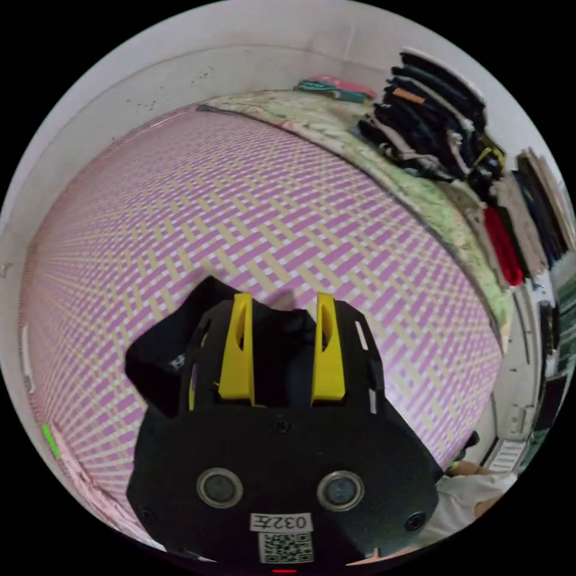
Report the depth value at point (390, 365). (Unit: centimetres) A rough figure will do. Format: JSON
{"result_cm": 17}
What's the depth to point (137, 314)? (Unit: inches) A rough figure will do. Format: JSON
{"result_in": 7}
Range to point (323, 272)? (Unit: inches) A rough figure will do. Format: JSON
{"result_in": 8}
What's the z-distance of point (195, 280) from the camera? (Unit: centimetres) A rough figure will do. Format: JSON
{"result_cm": 19}
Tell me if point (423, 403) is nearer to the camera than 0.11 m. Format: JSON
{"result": false}
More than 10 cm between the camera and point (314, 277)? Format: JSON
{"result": true}
